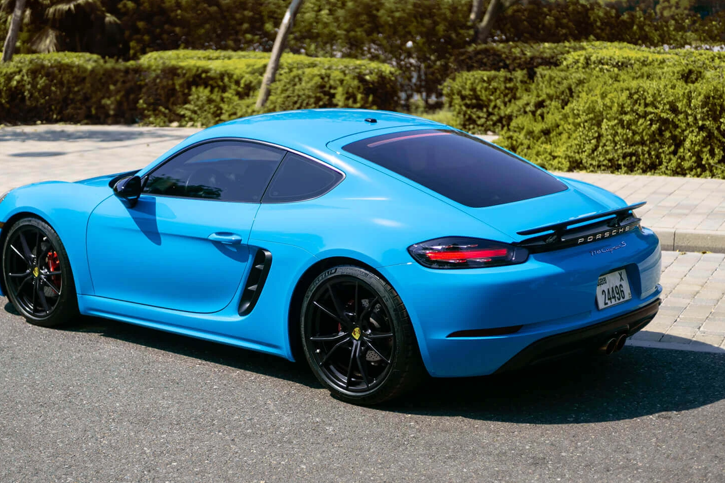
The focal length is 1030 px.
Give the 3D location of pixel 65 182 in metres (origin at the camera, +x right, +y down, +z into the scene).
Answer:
(-1.79, -0.35, 6.13)

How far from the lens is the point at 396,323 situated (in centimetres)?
456

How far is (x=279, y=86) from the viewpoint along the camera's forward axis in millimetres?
16822

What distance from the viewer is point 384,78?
16999 mm

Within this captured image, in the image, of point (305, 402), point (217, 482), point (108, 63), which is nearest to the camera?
point (217, 482)

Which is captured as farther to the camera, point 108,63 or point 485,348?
point 108,63

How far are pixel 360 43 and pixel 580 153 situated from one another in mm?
12356

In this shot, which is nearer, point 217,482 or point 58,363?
point 217,482

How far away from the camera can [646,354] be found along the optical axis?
5.65 meters

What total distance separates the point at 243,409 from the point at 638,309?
1928 mm

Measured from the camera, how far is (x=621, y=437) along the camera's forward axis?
14.6ft

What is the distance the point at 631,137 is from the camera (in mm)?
11621

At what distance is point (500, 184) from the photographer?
16.7 ft

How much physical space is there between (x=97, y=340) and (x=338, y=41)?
62.3ft

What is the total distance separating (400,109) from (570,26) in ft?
26.8

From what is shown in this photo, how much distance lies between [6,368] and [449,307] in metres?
2.51

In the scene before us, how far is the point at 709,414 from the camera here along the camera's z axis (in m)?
4.73

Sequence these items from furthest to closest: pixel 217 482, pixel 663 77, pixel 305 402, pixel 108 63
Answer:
1. pixel 108 63
2. pixel 663 77
3. pixel 305 402
4. pixel 217 482

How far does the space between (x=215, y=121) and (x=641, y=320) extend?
526 inches

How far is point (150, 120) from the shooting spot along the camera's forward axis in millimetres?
18339

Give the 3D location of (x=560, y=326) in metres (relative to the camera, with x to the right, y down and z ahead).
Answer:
(0.87, 0.37, 4.57)

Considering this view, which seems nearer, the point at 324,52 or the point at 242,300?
the point at 242,300

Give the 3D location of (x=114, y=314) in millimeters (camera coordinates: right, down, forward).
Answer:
(-1396, 410, 5769)
